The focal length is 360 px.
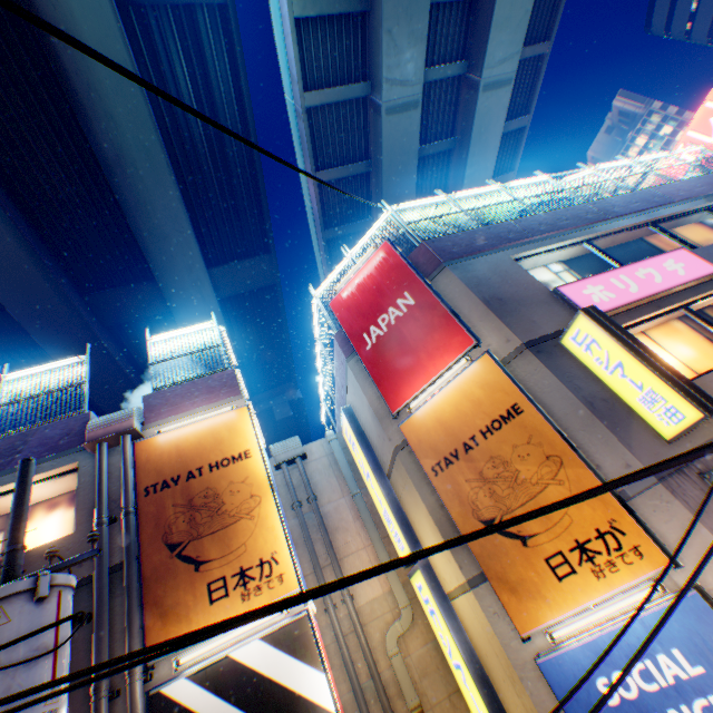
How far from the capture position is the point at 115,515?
7.37 metres

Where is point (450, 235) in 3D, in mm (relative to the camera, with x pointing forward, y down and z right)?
(9906, -3359, 2616)

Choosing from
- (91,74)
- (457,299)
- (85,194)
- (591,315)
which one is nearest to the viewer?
(591,315)

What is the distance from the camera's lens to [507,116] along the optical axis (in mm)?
21562

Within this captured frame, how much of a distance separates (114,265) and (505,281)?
20.2 metres

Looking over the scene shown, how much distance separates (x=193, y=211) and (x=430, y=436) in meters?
18.0

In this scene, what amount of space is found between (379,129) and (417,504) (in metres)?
17.3

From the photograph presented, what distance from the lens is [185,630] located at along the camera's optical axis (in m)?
6.14

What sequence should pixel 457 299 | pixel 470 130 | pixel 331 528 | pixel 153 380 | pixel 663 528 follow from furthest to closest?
pixel 470 130, pixel 331 528, pixel 153 380, pixel 457 299, pixel 663 528

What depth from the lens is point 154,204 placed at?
54.6 ft

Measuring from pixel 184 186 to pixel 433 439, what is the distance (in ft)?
59.1

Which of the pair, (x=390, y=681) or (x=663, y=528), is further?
(x=390, y=681)

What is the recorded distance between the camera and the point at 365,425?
10398 millimetres

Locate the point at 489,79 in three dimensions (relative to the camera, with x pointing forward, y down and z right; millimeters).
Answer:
(17734, -13772, 6623)

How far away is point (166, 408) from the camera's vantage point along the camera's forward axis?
9.20 meters

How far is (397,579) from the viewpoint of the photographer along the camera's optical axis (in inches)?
388

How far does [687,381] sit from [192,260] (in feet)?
67.2

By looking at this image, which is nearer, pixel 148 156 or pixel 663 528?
pixel 663 528

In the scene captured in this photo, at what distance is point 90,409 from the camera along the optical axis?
2598cm

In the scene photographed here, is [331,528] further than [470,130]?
No

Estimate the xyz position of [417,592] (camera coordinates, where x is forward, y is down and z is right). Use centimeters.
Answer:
(940, 621, 160)

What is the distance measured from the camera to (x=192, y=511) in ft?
24.2

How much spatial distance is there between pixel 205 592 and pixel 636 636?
6.92 metres
